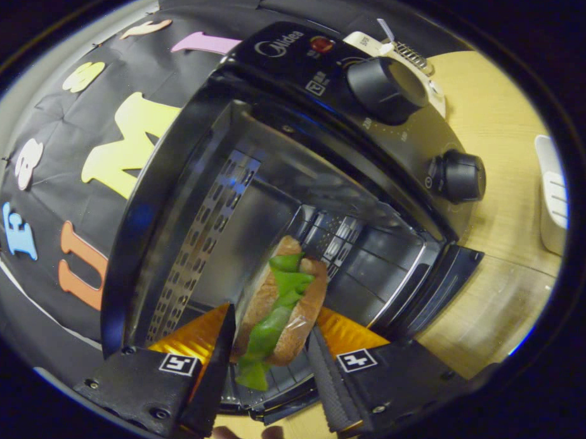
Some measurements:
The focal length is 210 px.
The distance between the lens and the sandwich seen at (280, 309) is 0.098m.
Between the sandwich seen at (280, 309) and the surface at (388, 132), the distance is 0.108m.
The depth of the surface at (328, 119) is 0.066m.
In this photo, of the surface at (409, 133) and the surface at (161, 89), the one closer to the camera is the surface at (409, 133).
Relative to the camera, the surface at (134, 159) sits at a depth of 0.417m.
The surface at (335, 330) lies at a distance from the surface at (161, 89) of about 0.726m.
